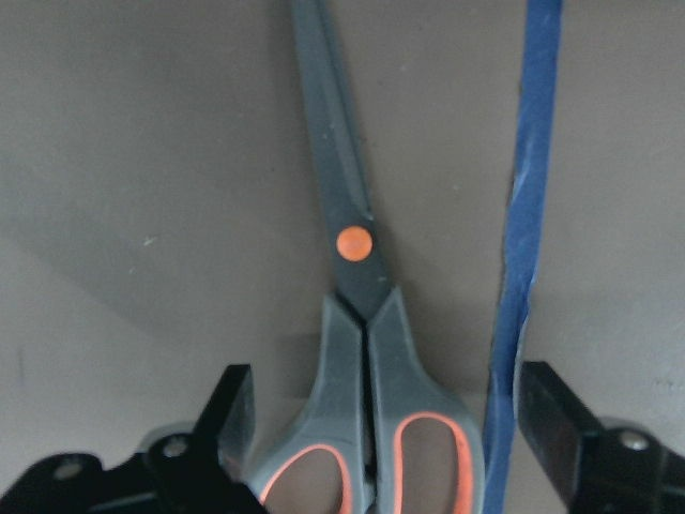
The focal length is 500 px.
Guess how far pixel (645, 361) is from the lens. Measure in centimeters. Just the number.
15.5
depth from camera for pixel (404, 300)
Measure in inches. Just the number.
6.0
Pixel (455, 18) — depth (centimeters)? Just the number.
14.1
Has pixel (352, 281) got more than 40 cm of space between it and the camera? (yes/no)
no
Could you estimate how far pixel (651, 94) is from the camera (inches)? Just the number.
5.7
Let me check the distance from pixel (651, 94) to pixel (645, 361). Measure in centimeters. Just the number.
8.1
